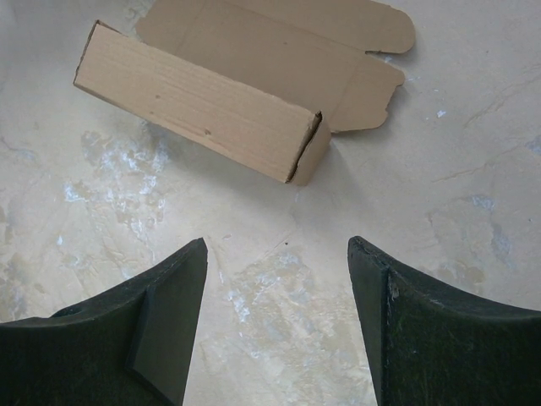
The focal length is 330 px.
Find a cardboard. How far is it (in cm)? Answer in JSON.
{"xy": [281, 139], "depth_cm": 21.4}
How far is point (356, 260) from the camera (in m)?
0.132
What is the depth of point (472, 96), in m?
0.298
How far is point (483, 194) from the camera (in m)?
0.286
